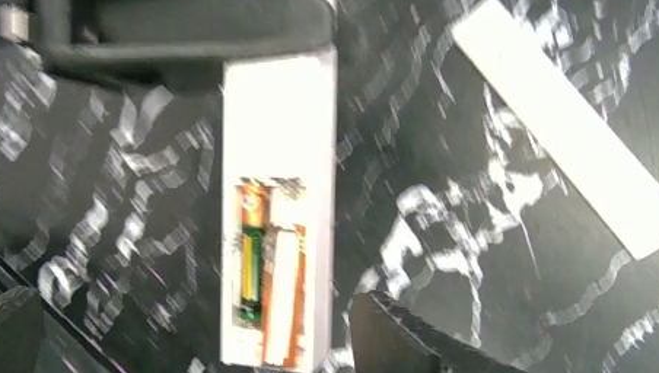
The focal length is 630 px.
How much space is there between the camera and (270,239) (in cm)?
19.1

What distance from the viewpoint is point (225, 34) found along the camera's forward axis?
18.6 cm

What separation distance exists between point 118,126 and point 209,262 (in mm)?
124

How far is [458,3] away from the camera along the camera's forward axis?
1.241ft

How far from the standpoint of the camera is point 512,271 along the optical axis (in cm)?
35.4

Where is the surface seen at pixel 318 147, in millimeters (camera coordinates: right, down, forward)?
(-4, -11, 189)

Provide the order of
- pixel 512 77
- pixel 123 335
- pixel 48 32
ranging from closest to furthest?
pixel 48 32 → pixel 512 77 → pixel 123 335

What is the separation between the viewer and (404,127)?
0.380 metres

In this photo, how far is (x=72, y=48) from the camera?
0.180 metres

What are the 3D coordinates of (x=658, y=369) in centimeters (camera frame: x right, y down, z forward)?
(15.7, 9.0, 33.0)

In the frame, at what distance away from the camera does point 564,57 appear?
35.8 cm

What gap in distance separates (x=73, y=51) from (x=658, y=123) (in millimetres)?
285

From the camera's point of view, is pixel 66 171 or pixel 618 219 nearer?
pixel 618 219

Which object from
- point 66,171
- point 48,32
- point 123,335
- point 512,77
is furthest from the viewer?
point 66,171

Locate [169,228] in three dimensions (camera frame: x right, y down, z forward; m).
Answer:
(-0.110, 0.028, 0.421)

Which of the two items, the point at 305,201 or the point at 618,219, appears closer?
the point at 305,201

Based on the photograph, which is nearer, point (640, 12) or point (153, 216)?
point (640, 12)

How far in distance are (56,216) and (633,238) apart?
373 mm

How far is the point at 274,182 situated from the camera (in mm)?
191

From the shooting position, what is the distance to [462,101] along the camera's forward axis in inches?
14.63

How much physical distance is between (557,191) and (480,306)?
72mm

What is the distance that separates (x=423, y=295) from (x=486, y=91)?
118 millimetres

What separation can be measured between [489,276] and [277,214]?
0.652 ft
